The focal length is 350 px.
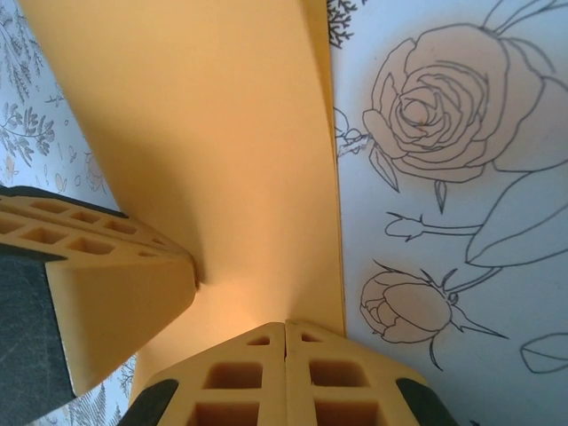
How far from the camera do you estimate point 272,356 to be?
0.238 ft

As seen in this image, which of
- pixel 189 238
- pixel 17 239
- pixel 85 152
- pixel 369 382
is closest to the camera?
pixel 369 382

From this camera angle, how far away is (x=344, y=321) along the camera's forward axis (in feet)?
0.269

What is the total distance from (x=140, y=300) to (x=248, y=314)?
0.031 m

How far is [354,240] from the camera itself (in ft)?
0.250

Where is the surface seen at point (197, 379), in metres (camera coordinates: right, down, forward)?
(-0.016, 0.031, 0.065)

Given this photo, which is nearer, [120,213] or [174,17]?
[174,17]

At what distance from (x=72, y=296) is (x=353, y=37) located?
0.085 metres

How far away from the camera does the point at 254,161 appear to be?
8.8 cm

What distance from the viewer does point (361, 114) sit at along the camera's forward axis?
2.75 inches

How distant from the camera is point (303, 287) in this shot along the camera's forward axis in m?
0.087

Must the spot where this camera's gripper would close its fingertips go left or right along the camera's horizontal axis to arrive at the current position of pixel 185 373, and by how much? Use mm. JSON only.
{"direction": "left", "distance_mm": 20}

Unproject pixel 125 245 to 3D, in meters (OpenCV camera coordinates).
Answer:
(-0.048, 0.010, 0.104)

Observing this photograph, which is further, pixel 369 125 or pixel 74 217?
pixel 74 217

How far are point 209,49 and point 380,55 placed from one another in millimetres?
45

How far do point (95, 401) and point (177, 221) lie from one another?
174 millimetres

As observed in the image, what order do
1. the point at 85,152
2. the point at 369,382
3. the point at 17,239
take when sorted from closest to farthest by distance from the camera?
the point at 369,382 → the point at 17,239 → the point at 85,152

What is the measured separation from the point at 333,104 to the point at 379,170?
0.017 m

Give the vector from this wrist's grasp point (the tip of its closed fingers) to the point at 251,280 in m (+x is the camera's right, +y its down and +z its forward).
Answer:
(-0.010, -0.015, 0.005)

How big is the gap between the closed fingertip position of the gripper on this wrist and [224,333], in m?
0.030

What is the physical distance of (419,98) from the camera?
6.2 centimetres

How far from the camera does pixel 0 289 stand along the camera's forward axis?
78 millimetres

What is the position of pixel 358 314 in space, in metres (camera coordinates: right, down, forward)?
(0.017, 0.023, 0.079)

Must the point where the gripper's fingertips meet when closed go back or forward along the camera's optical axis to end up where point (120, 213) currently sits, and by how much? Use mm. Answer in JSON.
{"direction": "forward", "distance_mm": 38}

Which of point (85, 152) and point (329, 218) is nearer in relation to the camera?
point (329, 218)

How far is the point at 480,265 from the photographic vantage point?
6.1cm

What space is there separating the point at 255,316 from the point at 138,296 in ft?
0.108
